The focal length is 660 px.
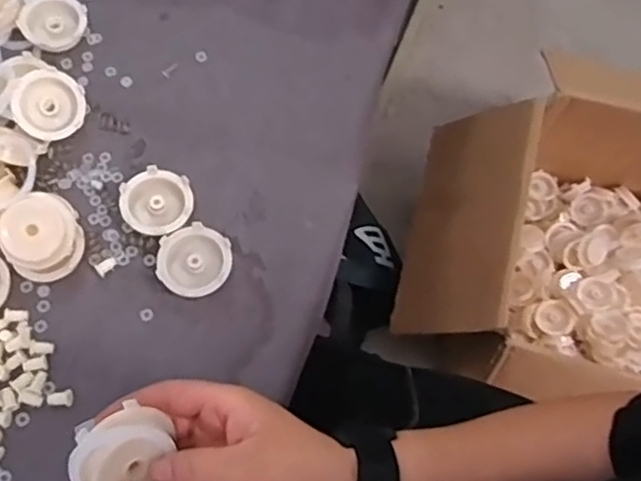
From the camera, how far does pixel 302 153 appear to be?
1.741 ft

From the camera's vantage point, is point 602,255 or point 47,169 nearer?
point 47,169

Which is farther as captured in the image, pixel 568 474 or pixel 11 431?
pixel 11 431

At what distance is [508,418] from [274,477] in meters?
0.138

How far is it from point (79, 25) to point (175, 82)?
97 mm

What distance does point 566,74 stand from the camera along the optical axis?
43.21 inches

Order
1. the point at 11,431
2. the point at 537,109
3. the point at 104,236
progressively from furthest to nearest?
1. the point at 537,109
2. the point at 104,236
3. the point at 11,431

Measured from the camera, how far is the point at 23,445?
17.33 inches

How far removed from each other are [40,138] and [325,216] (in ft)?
0.760

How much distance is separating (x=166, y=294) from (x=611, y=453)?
30.7 centimetres

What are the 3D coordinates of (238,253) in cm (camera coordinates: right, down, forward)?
(-6.4, 1.0, 50.0)

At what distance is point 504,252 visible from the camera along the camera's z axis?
2.849 ft

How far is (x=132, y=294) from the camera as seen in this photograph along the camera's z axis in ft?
1.598

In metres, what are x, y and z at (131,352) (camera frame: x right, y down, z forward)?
(-0.138, 0.081, 0.470)

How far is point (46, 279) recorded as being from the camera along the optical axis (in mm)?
475

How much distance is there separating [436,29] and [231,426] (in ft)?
4.366

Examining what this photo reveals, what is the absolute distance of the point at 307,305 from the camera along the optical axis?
0.501 metres

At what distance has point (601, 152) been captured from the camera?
1125 mm

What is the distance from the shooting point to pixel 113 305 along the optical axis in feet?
1.584

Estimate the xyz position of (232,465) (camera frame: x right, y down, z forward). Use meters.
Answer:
(-0.044, 0.112, 0.326)

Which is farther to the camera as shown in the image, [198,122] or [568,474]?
[198,122]

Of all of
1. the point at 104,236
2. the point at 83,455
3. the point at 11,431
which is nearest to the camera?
the point at 83,455

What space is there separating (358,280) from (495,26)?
79.5 cm
